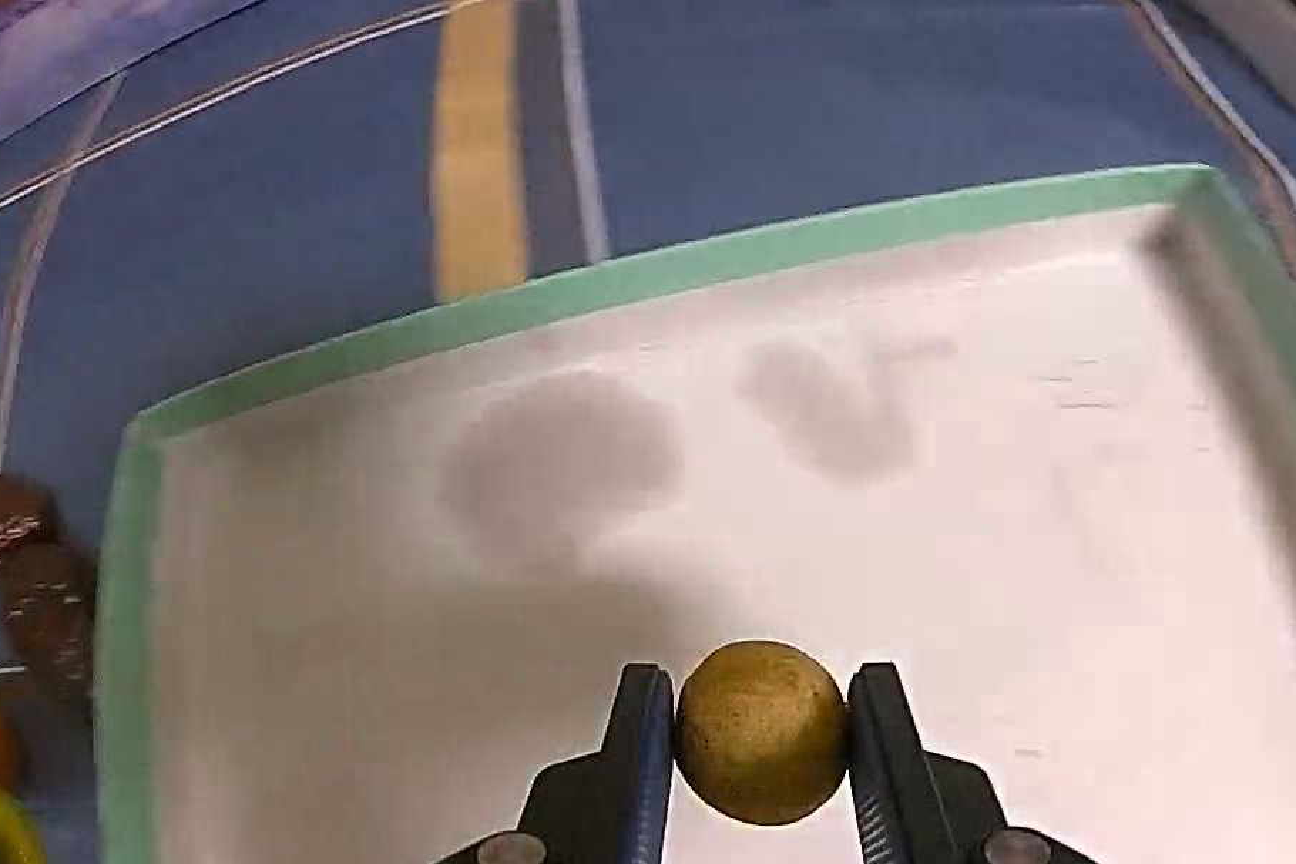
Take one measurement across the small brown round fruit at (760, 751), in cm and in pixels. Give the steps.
True size ≈ 2.5 cm
Endpoints: (760, 641), (760, 826)
Size in pixels = 826 − 641 = 185 px
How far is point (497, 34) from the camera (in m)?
0.267
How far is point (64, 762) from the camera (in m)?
0.184
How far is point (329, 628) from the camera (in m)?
0.192
